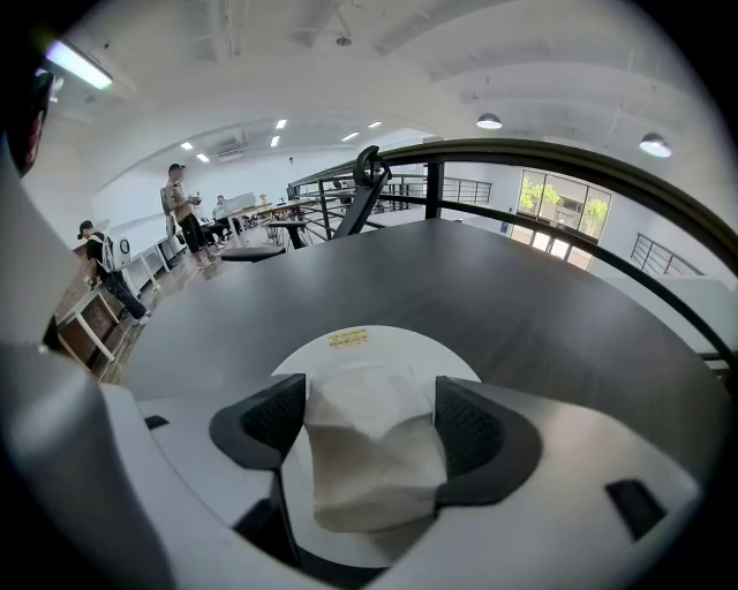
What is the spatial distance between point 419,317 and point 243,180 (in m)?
8.020

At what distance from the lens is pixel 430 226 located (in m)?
0.488

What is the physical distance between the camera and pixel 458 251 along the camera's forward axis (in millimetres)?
324

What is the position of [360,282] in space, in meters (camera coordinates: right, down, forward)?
(-0.013, -0.017, 0.247)

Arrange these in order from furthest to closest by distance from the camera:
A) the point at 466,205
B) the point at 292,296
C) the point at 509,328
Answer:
the point at 466,205 → the point at 292,296 → the point at 509,328

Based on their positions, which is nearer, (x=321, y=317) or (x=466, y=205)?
(x=321, y=317)

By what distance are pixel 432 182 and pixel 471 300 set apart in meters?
0.662

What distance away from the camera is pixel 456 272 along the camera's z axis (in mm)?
258

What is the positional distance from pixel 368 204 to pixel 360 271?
0.432 m

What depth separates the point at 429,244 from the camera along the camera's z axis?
359 mm

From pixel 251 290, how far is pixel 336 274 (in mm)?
140

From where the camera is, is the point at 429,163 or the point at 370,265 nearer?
the point at 370,265

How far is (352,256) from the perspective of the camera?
325 mm

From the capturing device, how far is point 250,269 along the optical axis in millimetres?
322

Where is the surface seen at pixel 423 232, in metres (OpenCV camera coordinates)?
(0.145, -0.168, 0.442)

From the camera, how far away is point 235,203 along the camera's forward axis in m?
2.360

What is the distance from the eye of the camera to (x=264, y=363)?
143mm
